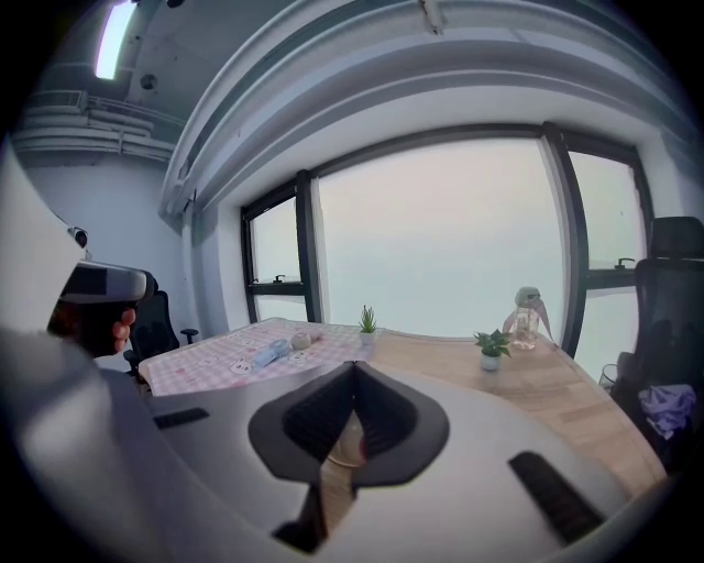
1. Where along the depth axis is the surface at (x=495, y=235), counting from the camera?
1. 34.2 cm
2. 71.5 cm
2
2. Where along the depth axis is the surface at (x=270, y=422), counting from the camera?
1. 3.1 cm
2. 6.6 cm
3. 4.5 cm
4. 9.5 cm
3
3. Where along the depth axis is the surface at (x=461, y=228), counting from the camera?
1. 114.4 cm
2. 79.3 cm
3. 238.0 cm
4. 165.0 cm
2
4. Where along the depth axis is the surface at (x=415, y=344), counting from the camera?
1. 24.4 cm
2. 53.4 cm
2
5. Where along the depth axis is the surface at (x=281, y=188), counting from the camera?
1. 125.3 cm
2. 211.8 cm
1
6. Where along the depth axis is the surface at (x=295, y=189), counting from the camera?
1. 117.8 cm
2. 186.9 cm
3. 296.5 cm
1
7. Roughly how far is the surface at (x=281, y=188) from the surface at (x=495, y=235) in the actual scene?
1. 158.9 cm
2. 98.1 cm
1
